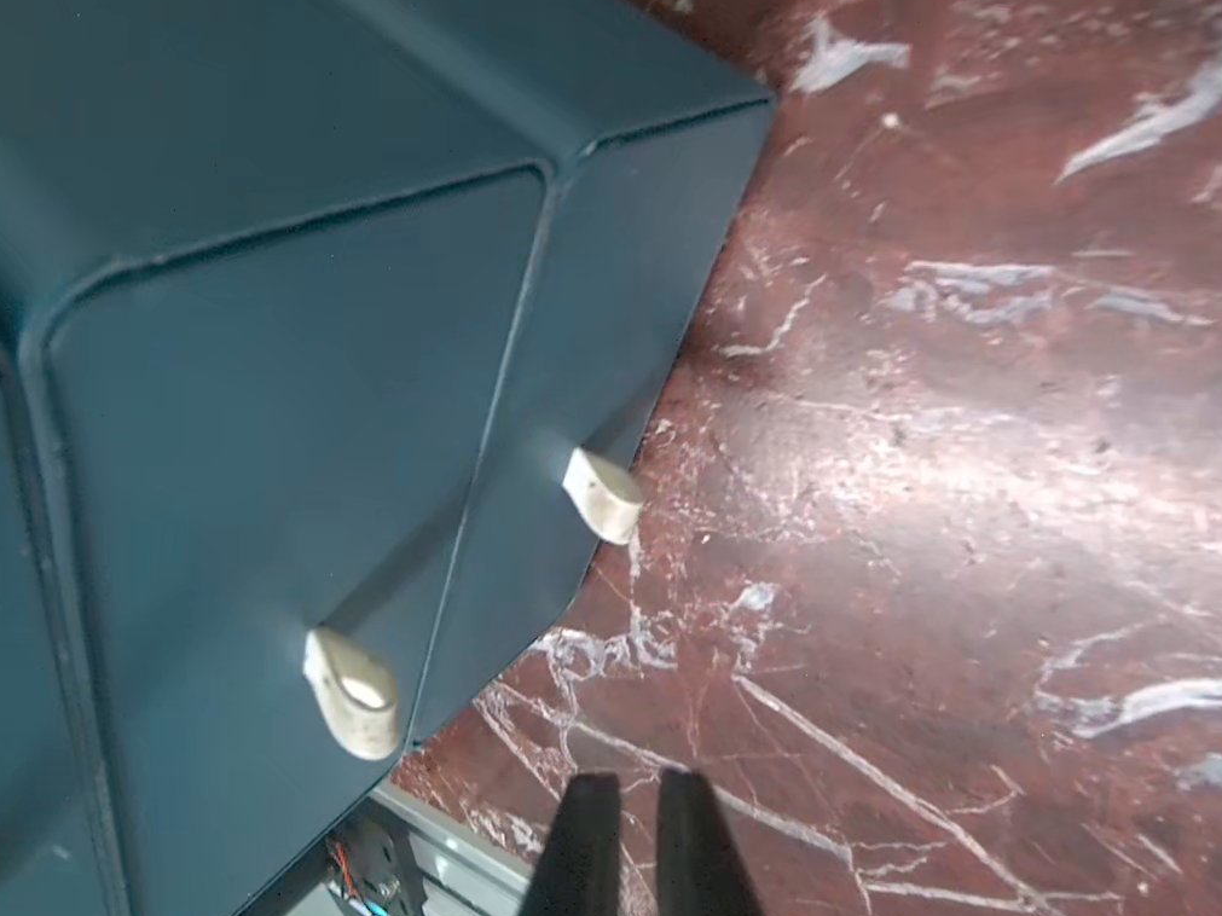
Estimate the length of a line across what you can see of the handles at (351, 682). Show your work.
Actual size ≈ 2.5 cm
Edges: (327, 628), (385, 759)
Apparent size = √((385 − 327)² + (759 − 628)²) = 143 px
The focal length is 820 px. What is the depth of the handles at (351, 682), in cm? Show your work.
Depth = focal length × actual size ÷ apparent size = 820 × 2.5 ÷ 143 = 14.3 cm
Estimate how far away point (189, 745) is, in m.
0.13
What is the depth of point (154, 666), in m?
0.11
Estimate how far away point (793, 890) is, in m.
0.27
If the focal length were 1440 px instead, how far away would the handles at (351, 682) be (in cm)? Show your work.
Depth = focal length × actual size ÷ apparent size = 1440 × 2.5 ÷ 143 = 25.2 cm
